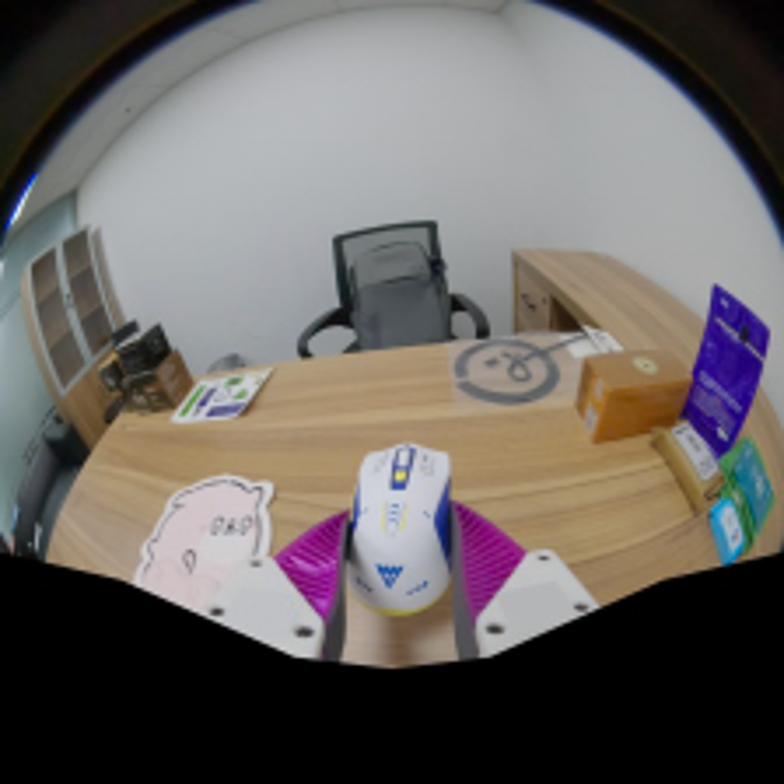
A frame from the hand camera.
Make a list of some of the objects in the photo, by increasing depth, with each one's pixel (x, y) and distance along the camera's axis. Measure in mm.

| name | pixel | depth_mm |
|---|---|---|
| brown cardboard box | [628, 393] | 245 |
| pink cartoon mouse pad | [215, 526] | 278 |
| transparent mat | [526, 369] | 420 |
| black box | [141, 351] | 442 |
| brown cardboard box | [155, 390] | 489 |
| green and white booklet | [229, 397] | 503 |
| wooden cabinet | [537, 309] | 907 |
| black office chair | [390, 278] | 1009 |

